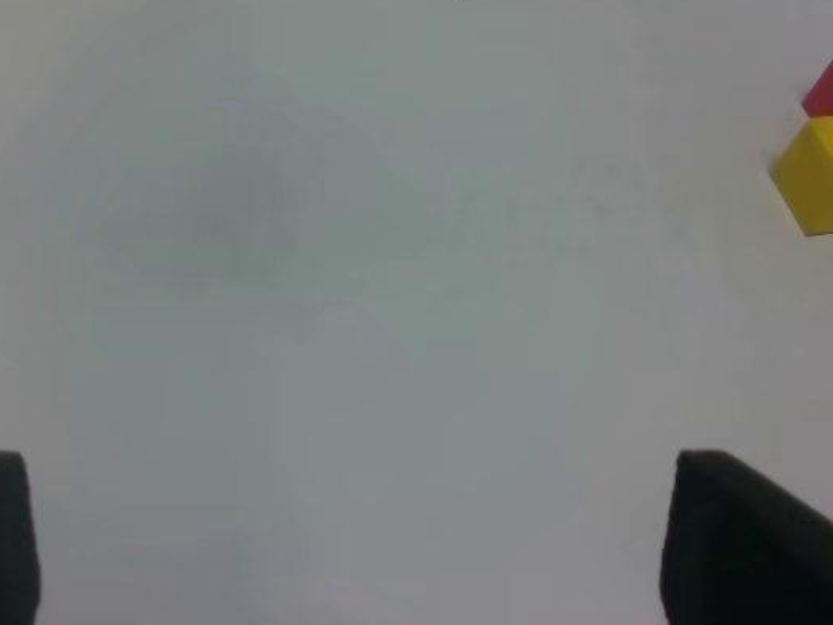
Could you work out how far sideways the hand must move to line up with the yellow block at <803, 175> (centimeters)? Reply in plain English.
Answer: Something like 20.9 cm to the right.
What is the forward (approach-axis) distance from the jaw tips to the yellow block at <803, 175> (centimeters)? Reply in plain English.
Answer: Around 31.0 cm to go.
